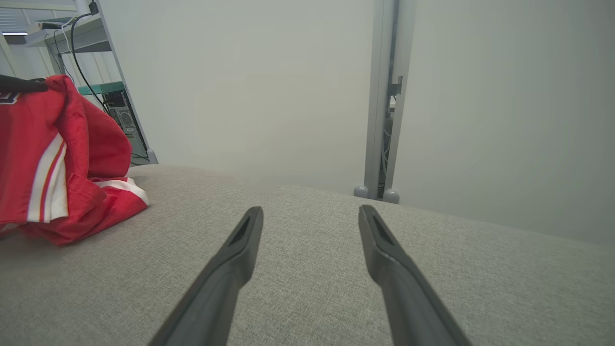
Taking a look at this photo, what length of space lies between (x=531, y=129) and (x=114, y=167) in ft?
2.279

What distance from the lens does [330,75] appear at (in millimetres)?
526

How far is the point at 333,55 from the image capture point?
50.4 centimetres

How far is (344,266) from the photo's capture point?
0.204 metres

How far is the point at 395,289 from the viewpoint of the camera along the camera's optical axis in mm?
68

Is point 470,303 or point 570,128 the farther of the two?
point 570,128

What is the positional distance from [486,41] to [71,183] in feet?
2.062

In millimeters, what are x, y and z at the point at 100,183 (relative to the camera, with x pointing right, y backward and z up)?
(-277, -310, 10)

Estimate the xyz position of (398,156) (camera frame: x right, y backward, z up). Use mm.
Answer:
(211, -550, 80)

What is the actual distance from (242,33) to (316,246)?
23.19 inches

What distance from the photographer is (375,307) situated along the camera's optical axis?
0.168 meters

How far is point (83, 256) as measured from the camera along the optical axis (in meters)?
0.234

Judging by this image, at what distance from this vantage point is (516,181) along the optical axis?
0.448m

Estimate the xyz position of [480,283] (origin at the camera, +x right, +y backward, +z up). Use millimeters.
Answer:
(137, -184, -73)

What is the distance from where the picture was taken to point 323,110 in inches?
22.45

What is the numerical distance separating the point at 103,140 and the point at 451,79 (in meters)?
0.590

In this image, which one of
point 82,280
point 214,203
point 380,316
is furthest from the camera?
point 214,203

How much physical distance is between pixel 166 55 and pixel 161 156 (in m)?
0.447

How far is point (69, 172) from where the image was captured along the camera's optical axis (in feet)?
0.881

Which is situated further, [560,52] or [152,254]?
[560,52]

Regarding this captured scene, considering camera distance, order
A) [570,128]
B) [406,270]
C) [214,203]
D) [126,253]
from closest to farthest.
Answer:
[406,270]
[126,253]
[214,203]
[570,128]

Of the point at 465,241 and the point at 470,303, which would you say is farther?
the point at 465,241

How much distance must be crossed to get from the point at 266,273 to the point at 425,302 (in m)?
0.161
